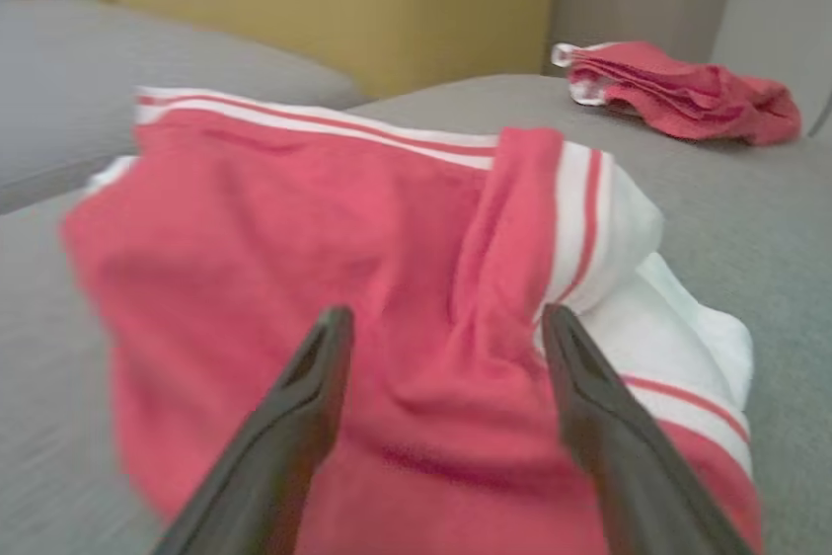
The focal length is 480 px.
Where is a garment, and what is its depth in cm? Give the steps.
Location: (702, 104)
Endpoints: (663, 132), (684, 62)
Apparent span = √((684 - 663)² + (132 - 62)²) = 73 px
Real span ≈ 5.1 cm
Depth = focal length · real span / apparent span = 480 · 5.1 / 73 = 33.5 cm
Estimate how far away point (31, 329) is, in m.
0.169
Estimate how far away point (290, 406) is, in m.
0.075
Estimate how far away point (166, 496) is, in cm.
10.4
